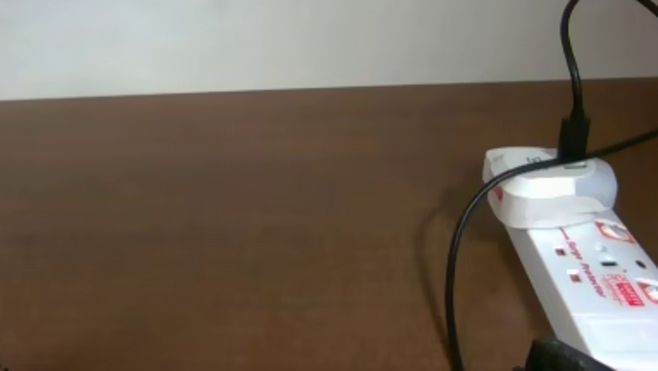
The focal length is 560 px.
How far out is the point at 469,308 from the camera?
0.344 metres

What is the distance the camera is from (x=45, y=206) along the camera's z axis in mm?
427

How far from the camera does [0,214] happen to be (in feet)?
1.369

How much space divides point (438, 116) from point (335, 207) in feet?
0.616

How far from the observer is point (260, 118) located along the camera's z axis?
22.06 inches

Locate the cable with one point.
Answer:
[450,320]

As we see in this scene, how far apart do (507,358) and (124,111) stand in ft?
1.447

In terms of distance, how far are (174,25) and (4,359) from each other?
385 millimetres

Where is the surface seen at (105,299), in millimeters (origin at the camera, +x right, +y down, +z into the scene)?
(-141, 72, 341)

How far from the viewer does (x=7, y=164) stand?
1.585ft

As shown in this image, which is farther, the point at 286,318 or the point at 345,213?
the point at 345,213

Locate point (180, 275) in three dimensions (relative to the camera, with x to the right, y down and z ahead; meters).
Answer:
(-0.099, 0.059, 0.363)

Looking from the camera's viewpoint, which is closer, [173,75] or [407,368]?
[407,368]

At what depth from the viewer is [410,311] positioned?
1.114 ft

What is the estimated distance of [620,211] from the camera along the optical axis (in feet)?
1.402

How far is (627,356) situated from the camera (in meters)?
0.284

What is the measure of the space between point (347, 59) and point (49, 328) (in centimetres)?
40.7

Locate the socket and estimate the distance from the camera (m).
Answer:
(608, 280), 0.325 m

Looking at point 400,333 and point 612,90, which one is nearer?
point 400,333
